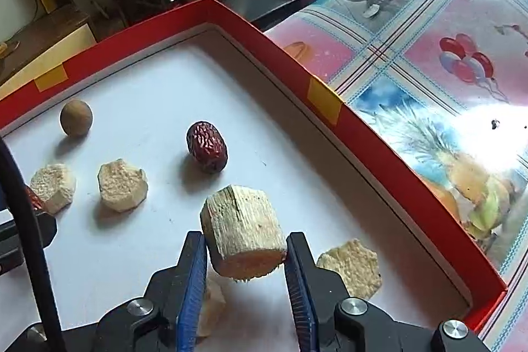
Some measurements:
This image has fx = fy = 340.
Question: Quick check: is the red fruit @ <205, 143> less than 3 centimetres wide? Write 1 for yes and 0 for no.
Answer: 1

Question: How must the red fruit @ <205, 143> translate in the camera frame (left/right, up/down, forward/back) to arrive where the red-rimmed white tray @ <196, 61> is? I need it in centimeters.
Answer: left 1.4; up 6.1; forward 6.8

